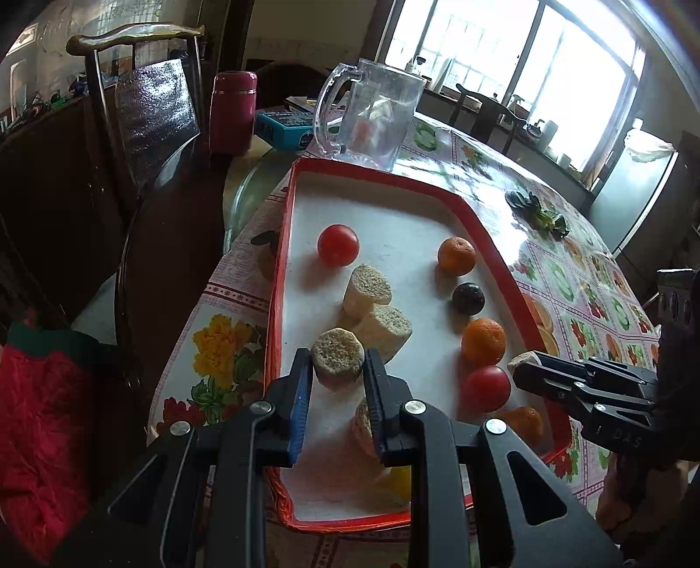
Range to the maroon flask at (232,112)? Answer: 308 millimeters
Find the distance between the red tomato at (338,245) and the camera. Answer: 192 millimeters
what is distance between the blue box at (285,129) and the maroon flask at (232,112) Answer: 94 millimeters
